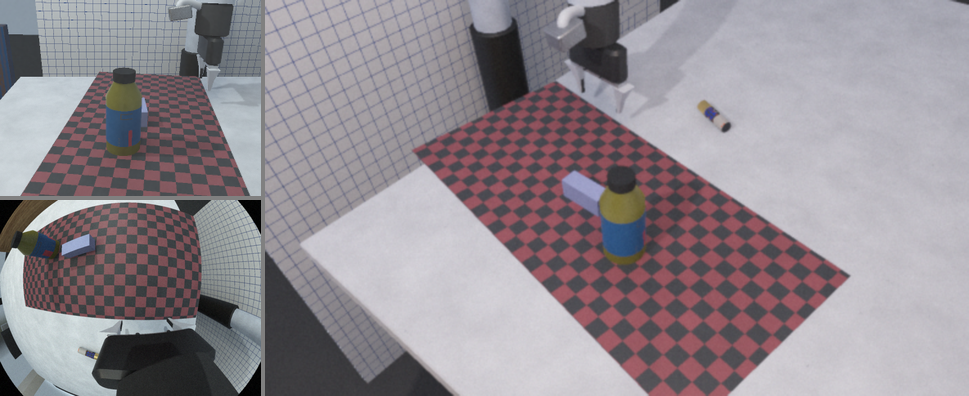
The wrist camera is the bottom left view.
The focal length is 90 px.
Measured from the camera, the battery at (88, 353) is 0.177 meters away.
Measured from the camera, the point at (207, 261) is 0.331 meters away.
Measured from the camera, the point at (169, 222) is 0.132 meters away.
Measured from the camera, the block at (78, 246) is 0.118 meters away.
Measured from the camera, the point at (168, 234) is 0.138 meters away.
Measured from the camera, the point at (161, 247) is 0.145 meters away.
